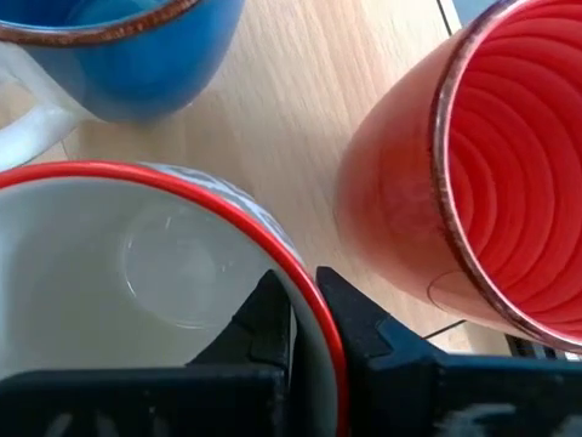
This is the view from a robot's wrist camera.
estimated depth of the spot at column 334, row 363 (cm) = 6.8
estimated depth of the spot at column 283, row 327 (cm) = 7.2
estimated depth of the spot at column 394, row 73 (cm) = 18.9
